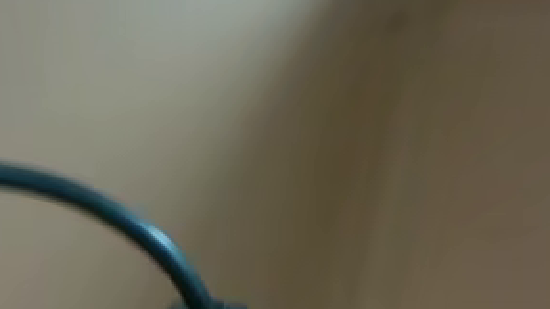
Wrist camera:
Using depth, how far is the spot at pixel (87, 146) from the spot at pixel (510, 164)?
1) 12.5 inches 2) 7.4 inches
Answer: 1
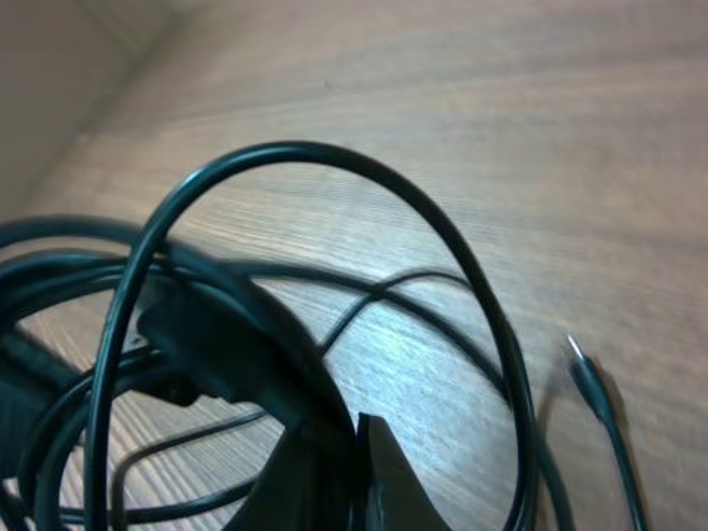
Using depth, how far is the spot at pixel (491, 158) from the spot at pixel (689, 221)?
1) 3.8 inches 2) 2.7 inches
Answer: 1
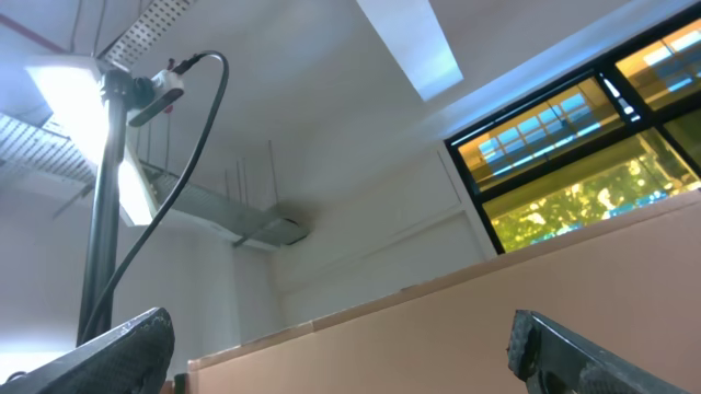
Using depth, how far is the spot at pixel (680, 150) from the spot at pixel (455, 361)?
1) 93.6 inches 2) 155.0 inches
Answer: 1
